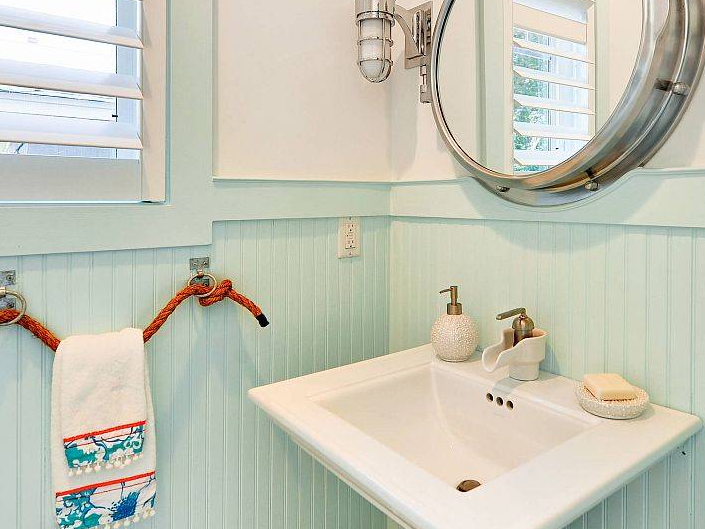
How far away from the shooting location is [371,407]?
1.07m

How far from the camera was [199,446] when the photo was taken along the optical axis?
3.64 ft

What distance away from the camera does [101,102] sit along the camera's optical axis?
3.13 ft

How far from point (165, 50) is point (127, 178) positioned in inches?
10.5

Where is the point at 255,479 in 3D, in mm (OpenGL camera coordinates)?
(-225, -478, -1208)

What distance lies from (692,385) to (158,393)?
957 mm

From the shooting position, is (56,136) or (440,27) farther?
(440,27)

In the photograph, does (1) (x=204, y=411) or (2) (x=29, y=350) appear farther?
(1) (x=204, y=411)

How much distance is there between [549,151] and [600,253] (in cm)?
21

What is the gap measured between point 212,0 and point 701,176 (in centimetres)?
96

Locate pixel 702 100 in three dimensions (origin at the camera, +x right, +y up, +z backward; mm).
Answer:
(569, 273, -842)

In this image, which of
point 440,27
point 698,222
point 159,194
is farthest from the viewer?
point 440,27

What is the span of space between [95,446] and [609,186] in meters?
1.02

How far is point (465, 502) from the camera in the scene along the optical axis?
2.21ft

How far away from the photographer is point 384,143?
137cm

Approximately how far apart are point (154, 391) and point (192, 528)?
32cm

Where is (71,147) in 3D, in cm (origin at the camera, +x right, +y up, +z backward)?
(-54, 22, -92)

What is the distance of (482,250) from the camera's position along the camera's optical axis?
1.18m

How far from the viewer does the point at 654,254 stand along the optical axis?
0.91m

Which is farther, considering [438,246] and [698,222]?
[438,246]

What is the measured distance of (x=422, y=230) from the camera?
4.33 feet

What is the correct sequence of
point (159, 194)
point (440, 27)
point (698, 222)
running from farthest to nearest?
1. point (440, 27)
2. point (159, 194)
3. point (698, 222)

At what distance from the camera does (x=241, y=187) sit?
1.10m
